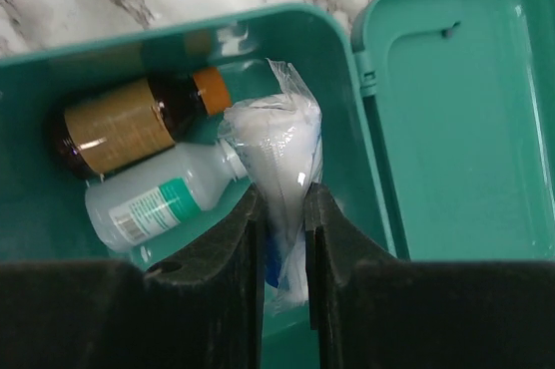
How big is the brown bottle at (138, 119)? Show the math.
True span ≈ 9.9 cm
Edges: (56, 152), (224, 86)
Apparent span = sqrt((224 - 56)^2 + (152 - 86)^2) = 180 px
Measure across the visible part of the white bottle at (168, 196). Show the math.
True span ≈ 4.2 cm
Edges: (150, 158), (180, 221)
Apparent span = sqrt((180 - 150)^2 + (221 - 158)^2) = 70 px
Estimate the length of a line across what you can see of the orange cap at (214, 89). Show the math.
True span ≈ 1.6 cm
Edges: (201, 95), (225, 85)
Apparent span = sqrt((225 - 201)^2 + (95 - 85)^2) = 26 px
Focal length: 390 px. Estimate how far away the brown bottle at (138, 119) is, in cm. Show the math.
Distance = focal length * true span / apparent span = 390 * 9.9 / 180 = 21.4 cm
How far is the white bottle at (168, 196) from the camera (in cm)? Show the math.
Distance = focal length * true span / apparent span = 390 * 4.2 / 70 = 23.4 cm
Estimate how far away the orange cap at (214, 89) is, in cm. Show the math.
Distance = focal length * true span / apparent span = 390 * 1.6 / 26 = 24.0 cm
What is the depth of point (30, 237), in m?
0.186
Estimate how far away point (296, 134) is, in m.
0.126
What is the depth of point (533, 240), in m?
0.272
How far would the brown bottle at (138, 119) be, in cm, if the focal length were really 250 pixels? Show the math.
Distance = focal length * true span / apparent span = 250 * 9.9 / 180 = 13.8 cm
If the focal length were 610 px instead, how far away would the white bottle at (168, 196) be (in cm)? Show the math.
Distance = focal length * true span / apparent span = 610 * 4.2 / 70 = 36.6 cm
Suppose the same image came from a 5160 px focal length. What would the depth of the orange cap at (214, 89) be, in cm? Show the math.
Distance = focal length * true span / apparent span = 5160 * 1.6 / 26 = 317.5 cm
